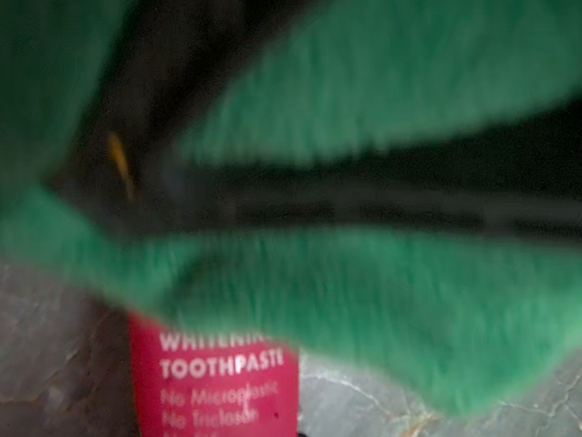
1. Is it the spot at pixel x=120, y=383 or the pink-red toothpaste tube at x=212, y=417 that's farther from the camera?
I think the spot at pixel x=120, y=383.
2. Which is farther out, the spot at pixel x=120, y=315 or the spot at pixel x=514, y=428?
The farther one is the spot at pixel x=514, y=428.
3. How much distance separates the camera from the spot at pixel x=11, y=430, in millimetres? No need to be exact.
Around 85 mm.
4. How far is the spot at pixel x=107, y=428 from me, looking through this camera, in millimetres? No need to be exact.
Estimated at 91 mm.
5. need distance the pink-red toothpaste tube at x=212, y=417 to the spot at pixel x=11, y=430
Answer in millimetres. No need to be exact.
Roughly 51 mm.
